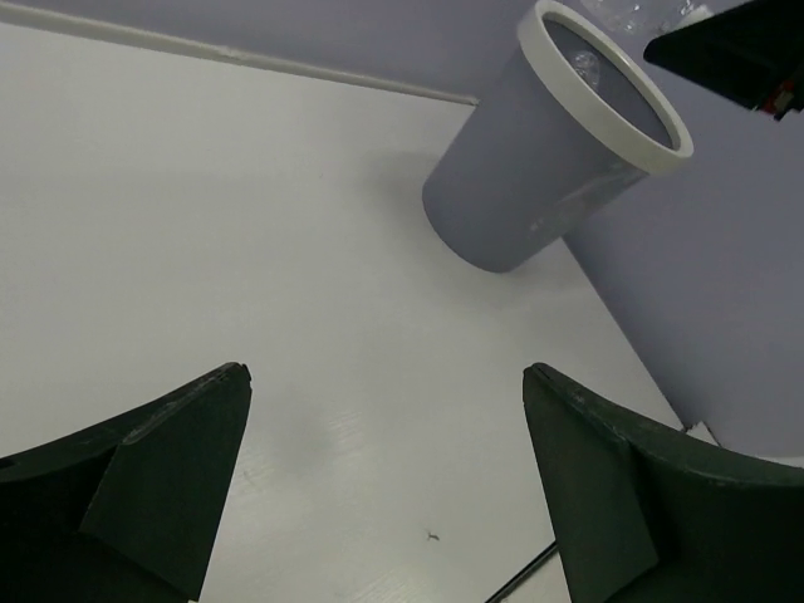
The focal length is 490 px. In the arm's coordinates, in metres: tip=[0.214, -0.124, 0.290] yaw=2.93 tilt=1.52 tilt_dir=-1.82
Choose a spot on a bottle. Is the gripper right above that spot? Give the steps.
Bottle: at (637, 18)
Spot straight below the gripper: (190, 533)
Gap right in the picture ≈ 0.151 m
Gap up in the picture ≈ 0.271 m
Picture right, in the arm's axes = (cos(yaw), sin(yaw)) = (cos(2.93), sin(2.93)) = (-0.978, 0.210)
Picture up, in the arm's axes = (-sin(yaw), cos(yaw)) = (-0.210, -0.978)
Move = gap right × picture right + gap up × picture up = 0.151 × (-0.978, 0.210) + 0.271 × (-0.210, -0.978) = (-0.205, -0.233) m
Target = tip + move = (0.214, -0.124) + (-0.205, -0.233) = (0.009, -0.357) m
Length of the move = √((-0.205)² + (-0.233)²) = 0.310 m
Lined up (within 0.02 m)? 0.310 ≥ 0.02, so no
